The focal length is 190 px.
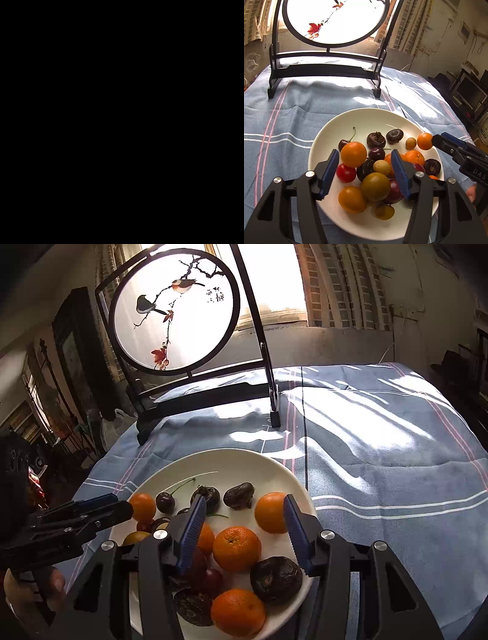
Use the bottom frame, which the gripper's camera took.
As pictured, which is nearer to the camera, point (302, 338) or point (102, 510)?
point (102, 510)

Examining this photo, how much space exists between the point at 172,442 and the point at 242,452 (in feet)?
0.65

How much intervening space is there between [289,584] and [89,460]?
100.91 inches

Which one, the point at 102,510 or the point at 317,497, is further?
the point at 317,497

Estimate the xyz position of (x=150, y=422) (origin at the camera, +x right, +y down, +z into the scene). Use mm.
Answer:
(-263, -81, 469)

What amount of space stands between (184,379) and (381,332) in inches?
39.85

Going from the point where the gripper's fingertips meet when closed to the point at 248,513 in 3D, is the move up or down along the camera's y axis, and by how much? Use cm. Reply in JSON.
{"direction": "down", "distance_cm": 3.5}

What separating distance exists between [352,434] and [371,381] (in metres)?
0.25

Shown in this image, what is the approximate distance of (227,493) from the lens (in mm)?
214

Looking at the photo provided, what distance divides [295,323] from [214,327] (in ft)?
2.38

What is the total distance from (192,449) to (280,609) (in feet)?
1.01

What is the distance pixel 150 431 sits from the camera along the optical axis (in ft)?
1.53

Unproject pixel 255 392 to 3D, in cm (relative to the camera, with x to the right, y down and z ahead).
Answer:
(2.1, -12.5, 38.2)

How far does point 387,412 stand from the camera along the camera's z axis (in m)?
0.29

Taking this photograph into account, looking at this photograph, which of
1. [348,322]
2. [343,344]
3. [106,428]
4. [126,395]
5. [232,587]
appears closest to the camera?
[232,587]

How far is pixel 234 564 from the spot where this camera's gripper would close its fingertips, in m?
0.06

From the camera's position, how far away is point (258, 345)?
92.7 cm

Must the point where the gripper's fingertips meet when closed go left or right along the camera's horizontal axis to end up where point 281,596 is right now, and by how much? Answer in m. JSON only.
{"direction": "right", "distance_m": 0.026}

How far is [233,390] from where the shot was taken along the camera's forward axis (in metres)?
0.39

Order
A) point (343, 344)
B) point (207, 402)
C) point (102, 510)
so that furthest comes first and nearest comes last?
point (343, 344) > point (207, 402) > point (102, 510)

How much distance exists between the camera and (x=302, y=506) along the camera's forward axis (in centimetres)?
17.2

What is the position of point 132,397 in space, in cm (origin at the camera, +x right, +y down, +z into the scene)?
(-29.1, -14.0, 41.0)

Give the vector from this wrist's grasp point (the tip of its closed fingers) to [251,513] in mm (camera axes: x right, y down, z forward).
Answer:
(6, 34, 79)

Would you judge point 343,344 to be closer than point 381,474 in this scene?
No

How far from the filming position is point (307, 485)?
21.7 cm

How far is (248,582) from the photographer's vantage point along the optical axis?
0.15 m

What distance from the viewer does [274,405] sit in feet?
1.11
